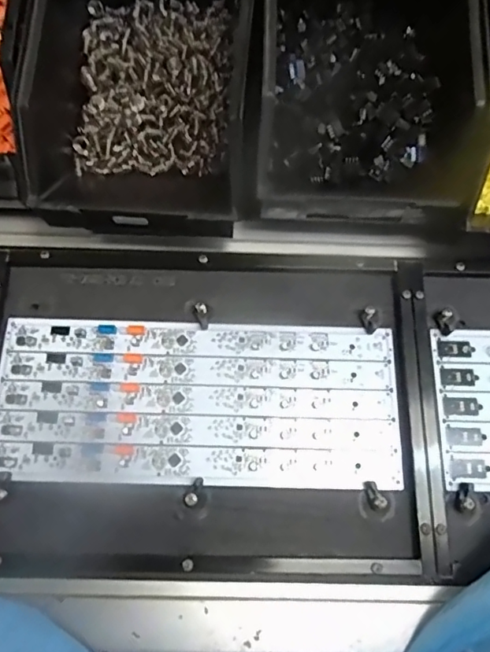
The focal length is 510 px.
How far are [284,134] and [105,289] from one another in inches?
7.26

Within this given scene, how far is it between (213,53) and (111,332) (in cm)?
24.4

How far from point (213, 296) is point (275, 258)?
0.196 ft

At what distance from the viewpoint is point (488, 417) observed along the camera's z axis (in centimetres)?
38.2

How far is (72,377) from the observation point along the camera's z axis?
385 millimetres

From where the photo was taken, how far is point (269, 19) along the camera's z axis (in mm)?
334

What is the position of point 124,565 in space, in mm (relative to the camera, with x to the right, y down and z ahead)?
(-80, 159, 343)

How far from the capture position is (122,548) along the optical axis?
1.140 ft

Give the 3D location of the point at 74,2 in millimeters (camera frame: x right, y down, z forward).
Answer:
(-143, -271, 418)

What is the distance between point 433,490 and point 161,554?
19.2 centimetres

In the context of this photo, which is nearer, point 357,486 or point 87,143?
point 357,486

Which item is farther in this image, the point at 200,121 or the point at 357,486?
the point at 200,121

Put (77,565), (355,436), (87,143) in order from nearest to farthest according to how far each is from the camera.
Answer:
(77,565) < (355,436) < (87,143)

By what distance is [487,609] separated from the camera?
30.3cm

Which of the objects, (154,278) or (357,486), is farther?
(154,278)

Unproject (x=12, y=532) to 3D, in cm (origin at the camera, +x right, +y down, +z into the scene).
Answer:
(-15.8, 14.0, 35.0)

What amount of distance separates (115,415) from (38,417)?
0.186 ft

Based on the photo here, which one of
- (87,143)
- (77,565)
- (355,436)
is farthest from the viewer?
(87,143)

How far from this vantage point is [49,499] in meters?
0.360

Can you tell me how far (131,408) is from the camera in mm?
380

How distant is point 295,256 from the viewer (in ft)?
1.366

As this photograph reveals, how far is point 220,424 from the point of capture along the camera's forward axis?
0.378 meters

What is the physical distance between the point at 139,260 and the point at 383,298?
0.652 ft
